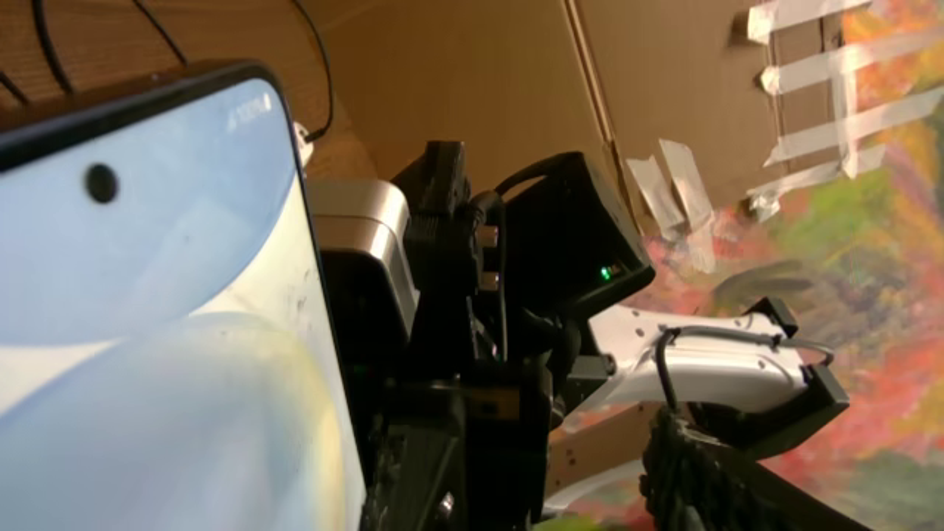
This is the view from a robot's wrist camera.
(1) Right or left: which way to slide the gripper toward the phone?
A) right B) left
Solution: B
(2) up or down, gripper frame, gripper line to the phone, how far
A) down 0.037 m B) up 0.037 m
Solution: B
